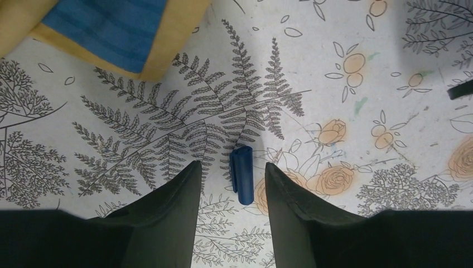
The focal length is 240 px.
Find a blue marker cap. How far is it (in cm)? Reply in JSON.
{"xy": [242, 154], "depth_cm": 14.5}
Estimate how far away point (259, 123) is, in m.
0.148
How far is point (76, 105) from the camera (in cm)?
13.3
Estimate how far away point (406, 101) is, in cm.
15.0
